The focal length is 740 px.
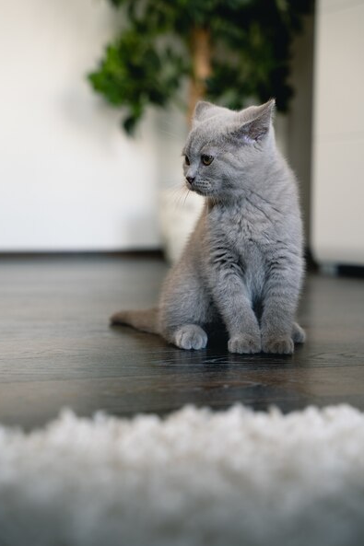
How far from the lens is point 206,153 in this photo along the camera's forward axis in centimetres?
153

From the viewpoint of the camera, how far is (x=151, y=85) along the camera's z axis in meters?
4.06

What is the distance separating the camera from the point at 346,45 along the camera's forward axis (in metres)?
3.26

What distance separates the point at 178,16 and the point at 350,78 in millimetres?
1099

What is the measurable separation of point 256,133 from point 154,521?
1022mm

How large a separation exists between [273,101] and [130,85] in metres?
2.67

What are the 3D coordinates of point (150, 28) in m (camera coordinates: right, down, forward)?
(-0.18, -1.38, 4.16)

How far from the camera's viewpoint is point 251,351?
1.49 m

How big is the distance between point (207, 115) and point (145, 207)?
299 cm

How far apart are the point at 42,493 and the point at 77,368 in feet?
2.22

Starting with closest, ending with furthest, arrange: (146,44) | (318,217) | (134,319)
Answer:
(134,319), (318,217), (146,44)

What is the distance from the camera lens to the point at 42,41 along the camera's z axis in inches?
169

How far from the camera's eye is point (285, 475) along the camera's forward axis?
29.7 inches

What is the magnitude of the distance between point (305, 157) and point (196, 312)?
122 inches

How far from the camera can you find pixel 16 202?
4.37 meters

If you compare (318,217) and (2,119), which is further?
(2,119)

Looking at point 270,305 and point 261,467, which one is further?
point 270,305

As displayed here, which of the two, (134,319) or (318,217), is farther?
(318,217)

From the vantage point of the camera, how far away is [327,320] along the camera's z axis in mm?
2042

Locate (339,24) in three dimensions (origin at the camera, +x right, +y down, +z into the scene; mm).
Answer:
(702, -1108, 3287)

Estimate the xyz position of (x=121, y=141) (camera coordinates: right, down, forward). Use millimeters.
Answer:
(-374, -809, 4530)

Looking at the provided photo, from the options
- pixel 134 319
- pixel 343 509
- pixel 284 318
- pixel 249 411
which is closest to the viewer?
pixel 343 509

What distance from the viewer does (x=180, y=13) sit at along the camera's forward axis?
3849mm
